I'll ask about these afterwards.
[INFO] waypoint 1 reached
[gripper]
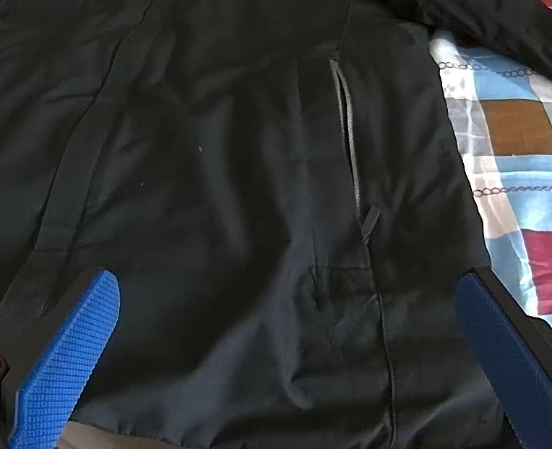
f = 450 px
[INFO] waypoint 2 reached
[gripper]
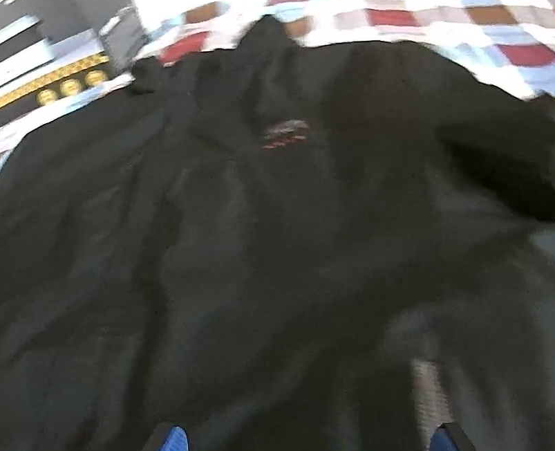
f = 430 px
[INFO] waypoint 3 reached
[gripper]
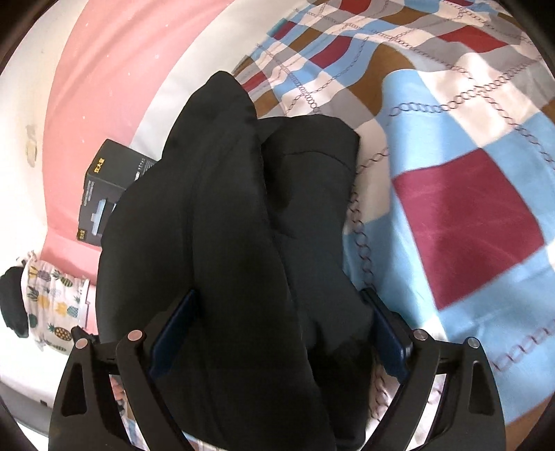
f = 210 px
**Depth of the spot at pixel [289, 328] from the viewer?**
8.7 cm

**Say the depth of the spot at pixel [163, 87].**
46.4 cm

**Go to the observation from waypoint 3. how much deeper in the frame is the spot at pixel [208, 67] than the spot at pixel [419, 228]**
36.2 cm

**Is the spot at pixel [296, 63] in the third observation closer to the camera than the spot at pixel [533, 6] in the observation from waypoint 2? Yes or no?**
yes

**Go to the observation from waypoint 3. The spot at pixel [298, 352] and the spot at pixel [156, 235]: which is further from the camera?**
the spot at pixel [156, 235]

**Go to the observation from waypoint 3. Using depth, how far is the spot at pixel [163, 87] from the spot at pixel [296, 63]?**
43.8 cm

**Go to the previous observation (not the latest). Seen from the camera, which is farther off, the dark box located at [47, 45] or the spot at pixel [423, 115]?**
the dark box located at [47, 45]

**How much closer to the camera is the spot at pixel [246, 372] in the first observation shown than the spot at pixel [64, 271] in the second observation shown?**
5.0 cm

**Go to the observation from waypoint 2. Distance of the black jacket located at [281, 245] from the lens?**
24.1 cm

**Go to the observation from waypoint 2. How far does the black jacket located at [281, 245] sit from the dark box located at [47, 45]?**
59.2 cm

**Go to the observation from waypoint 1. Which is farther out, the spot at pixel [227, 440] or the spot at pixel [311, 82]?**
the spot at pixel [311, 82]

